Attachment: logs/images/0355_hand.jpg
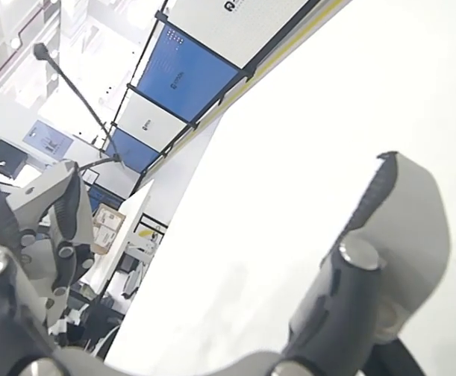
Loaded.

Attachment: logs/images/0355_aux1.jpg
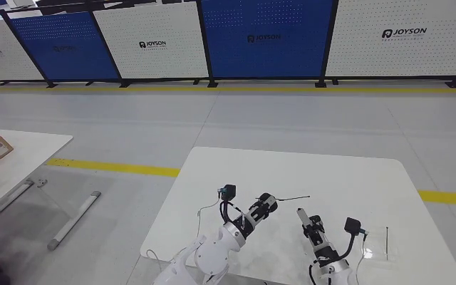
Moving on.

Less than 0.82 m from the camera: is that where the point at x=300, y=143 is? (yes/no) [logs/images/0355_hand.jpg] Yes
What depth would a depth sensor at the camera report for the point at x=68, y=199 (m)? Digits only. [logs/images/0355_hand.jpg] 0.192
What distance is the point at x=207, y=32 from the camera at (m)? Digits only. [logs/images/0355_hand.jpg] 2.615
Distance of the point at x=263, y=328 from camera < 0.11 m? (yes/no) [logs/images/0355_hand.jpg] No
